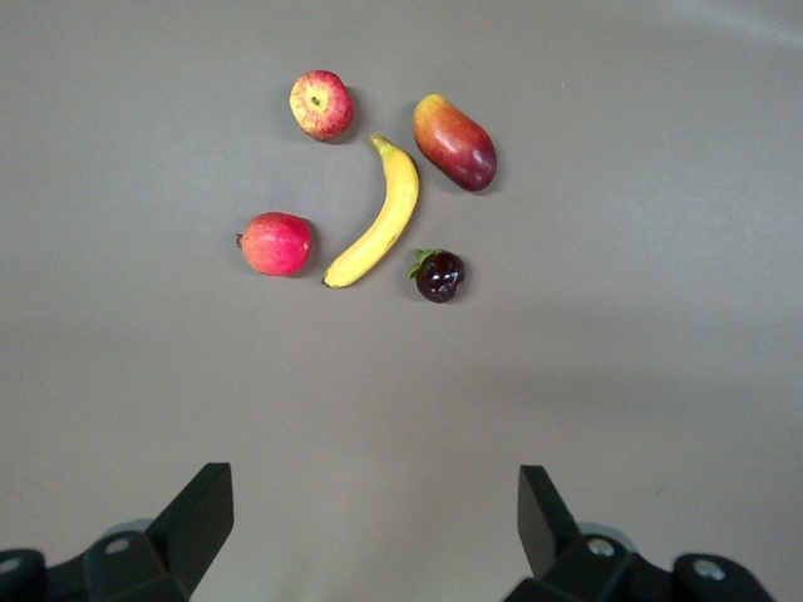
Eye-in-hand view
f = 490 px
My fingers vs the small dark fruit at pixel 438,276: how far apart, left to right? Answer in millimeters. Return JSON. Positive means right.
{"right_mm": 47}
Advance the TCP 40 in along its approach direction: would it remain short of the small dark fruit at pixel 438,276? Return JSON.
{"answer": false}
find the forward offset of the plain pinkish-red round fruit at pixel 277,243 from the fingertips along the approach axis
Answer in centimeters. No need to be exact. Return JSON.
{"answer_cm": 39}
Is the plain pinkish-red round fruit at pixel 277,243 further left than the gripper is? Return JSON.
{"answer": true}
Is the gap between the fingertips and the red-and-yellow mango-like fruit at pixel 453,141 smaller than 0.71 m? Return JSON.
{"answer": true}
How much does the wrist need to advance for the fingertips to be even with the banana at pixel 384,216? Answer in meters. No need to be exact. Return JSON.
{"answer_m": 0.42}
